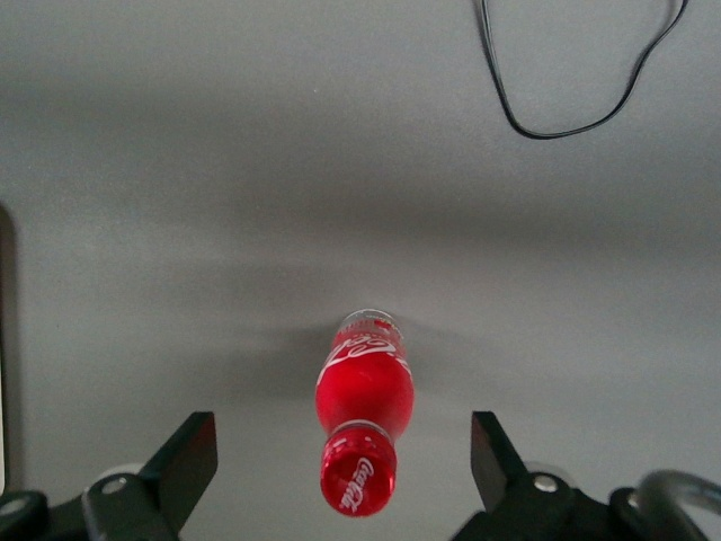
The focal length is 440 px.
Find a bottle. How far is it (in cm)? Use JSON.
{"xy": [364, 389], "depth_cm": 19.1}
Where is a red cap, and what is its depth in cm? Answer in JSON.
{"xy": [358, 455], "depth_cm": 14.6}
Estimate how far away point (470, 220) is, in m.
0.321
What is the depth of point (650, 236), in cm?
32.1
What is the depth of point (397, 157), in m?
0.318
